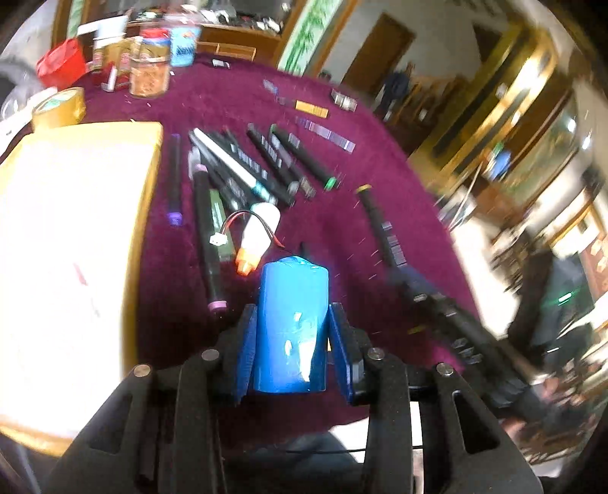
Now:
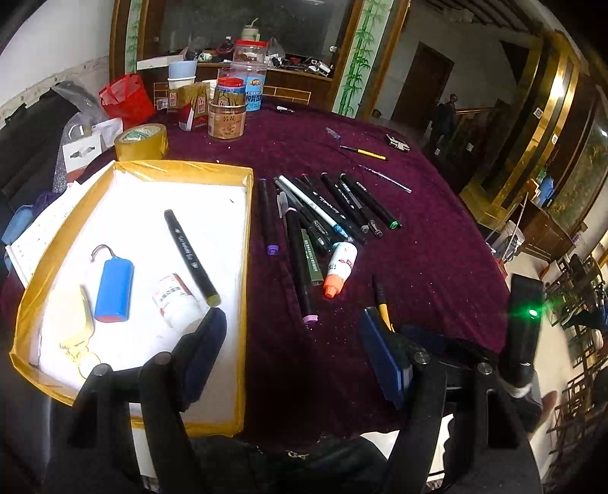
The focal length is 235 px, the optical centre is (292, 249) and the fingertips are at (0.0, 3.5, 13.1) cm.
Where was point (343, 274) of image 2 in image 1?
[260, 246]
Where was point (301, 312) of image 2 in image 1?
[206, 296]
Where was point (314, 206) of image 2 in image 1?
[231, 163]
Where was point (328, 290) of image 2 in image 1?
[241, 267]
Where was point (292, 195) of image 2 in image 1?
[207, 151]
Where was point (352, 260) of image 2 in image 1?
[272, 226]
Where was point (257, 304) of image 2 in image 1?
[155, 289]
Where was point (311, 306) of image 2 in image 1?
[216, 289]
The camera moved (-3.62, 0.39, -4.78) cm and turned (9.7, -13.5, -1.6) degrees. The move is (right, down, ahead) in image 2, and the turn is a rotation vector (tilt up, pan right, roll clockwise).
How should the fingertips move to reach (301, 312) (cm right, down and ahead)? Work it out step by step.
In image 1: (206, 296)
Lens distortion: too large to triangulate
Depth by eye ~ 22.1 cm
Right of the camera = (x - centre x) * depth / focal length = (301 - 292) * 22.1 / 235 = 0.8 cm
Down from the camera = (y - centre y) * depth / focal length = (312 - 249) * 22.1 / 235 = 5.9 cm
From the fingertips = (right, down, depth) - fingertips = (0.8, 5.9, 22.1) - (0.0, 3.5, 13.1) = (0.8, 2.4, 9.0) cm
Between the fingers? no
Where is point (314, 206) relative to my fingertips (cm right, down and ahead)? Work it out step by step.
In image 1: (231, 163)
Lens distortion: too large to triangulate
Depth by eye ~ 31.7 cm
Right of the camera ~ 2.9 cm
Down from the camera ~ -6.0 cm
From the fingertips = (right, down, depth) - fingertips = (2.9, -6.0, 31.7) - (0.0, 3.5, 13.1) = (2.9, -9.5, 18.6) cm
Between the fingers? no
